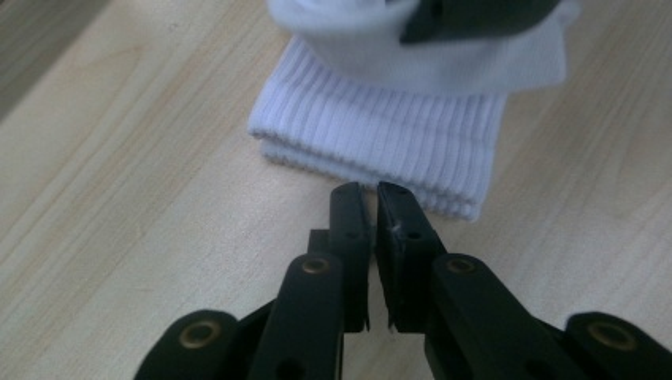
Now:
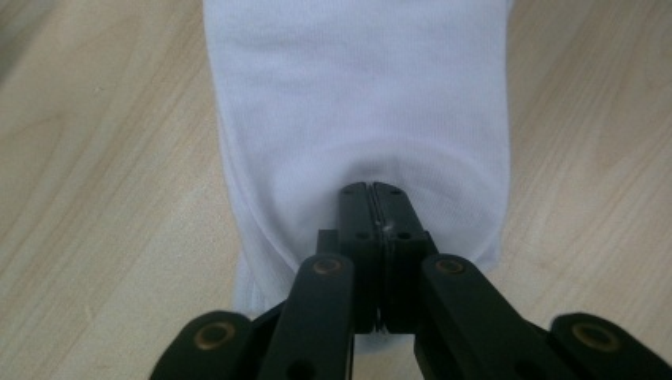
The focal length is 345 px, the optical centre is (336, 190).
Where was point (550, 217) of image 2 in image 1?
[625, 165]
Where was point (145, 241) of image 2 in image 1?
[199, 164]
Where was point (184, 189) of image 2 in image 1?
[242, 116]
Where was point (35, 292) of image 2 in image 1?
[93, 206]
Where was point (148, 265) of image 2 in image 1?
[200, 187]
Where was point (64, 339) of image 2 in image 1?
[112, 255]
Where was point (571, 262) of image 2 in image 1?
[653, 214]
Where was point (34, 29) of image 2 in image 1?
out of view
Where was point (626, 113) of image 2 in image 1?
out of view
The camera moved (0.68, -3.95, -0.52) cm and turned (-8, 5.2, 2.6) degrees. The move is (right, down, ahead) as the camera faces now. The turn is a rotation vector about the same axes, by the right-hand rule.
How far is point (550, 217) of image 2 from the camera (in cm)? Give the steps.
Same point in image 1: (625, 165)
Lens distortion: small
Without the rotation = (625, 165) rotated by (8, -5.2, -2.6) degrees = (578, 107)
Disparity in y = 107 - 217 = -110 px
Pixels from centre = 107 - 190 = -83 px
Depth = (focal length · move down - pixels from centre · move ahead) / disparity = (345 · (-3.95) - (-83) · (-0.52)) / (-110) = (-1362.75 - 43.16) / (-110) = -1405.91 / (-110) = 12.8 cm
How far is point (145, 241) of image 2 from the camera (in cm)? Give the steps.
Same point in image 1: (199, 164)
Lens distortion: small
Without the rotation = (199, 164) rotated by (8, -5.2, -2.6) degrees = (156, 120)
Disparity in y = 120 - 241 = -121 px
Pixels from centre = 120 - 190 = -70 px
Depth = (focal length · move down - pixels from centre · move ahead) / disparity = (345 · (-3.95) - (-70) · (-0.52)) / (-121) = (-1362.75 - 36.4) / (-121) = -1399.15 / (-121) = 11.6 cm
